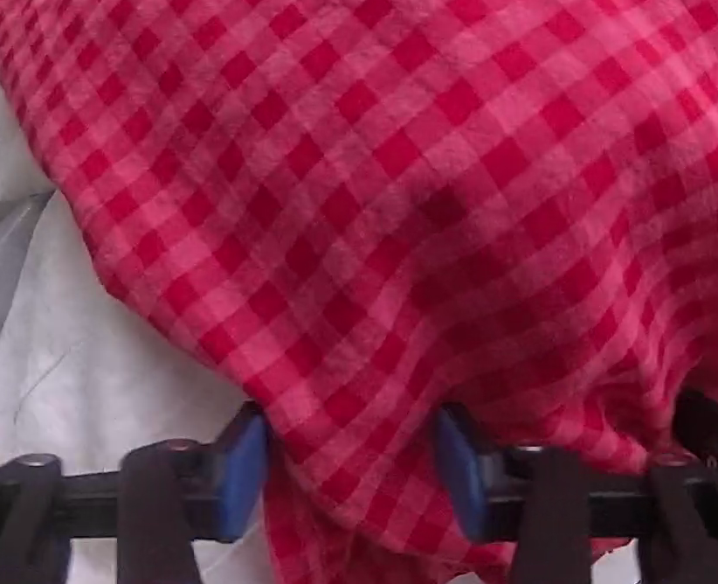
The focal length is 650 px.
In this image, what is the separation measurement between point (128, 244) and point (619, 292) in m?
0.117

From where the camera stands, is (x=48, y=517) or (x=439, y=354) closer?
(x=48, y=517)

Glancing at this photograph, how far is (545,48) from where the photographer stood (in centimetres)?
12.2

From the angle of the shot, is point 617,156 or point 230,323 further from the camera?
point 230,323

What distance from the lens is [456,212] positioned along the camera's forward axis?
0.126m

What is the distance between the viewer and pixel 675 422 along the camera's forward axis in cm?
15.2

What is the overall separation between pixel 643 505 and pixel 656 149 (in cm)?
7.8

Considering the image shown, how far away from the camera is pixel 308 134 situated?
0.451 feet

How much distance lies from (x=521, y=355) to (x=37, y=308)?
15.4 cm

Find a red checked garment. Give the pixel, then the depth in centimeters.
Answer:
(399, 22), 13.1 centimeters

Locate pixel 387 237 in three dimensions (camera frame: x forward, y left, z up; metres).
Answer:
(0.132, -0.006, 0.011)

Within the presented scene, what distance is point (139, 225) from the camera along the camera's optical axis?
15.6 centimetres

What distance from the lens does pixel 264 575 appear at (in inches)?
7.01

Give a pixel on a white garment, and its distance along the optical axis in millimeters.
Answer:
(41, 398), 193 millimeters

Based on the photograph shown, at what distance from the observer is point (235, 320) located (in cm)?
15.1

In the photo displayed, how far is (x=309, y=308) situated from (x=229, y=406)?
4.9 cm

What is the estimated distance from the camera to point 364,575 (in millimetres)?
174

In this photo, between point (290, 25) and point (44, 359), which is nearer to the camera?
point (290, 25)

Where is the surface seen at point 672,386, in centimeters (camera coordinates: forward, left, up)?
(15.5, -8.2, -2.6)
